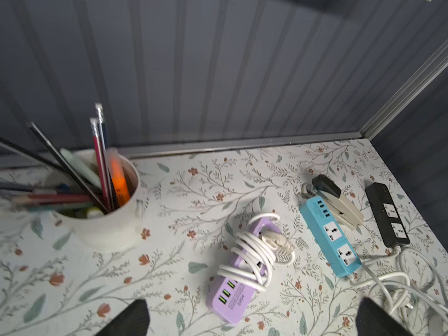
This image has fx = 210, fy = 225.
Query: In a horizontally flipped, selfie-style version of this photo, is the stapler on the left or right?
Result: left
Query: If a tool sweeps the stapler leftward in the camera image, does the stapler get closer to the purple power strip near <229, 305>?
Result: yes
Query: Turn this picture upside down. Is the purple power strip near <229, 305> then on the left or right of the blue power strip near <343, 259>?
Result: right
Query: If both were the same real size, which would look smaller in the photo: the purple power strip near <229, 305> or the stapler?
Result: the stapler
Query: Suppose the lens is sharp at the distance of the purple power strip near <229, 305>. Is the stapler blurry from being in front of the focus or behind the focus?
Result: behind the focus
